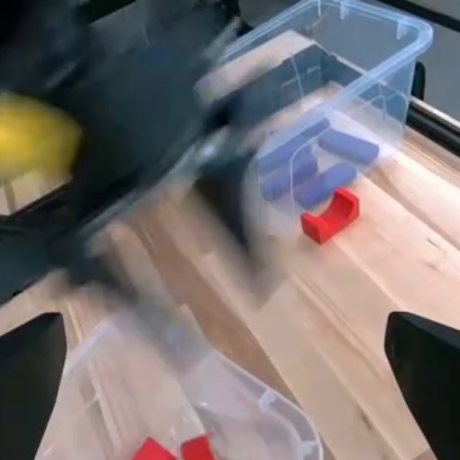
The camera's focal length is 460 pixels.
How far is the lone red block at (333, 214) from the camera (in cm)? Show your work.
True size: about 7.0 cm
Edges: (305, 234), (358, 197)
Size in the image = sqrt((358 - 305)^2 + (234 - 197)^2) = 65 px
Depth = focal length * true size / size in the image = 460 * 7.0 / 65 = 49.5 cm
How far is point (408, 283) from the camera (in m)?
0.455
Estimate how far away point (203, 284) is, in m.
0.530
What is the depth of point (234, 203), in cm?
22.7
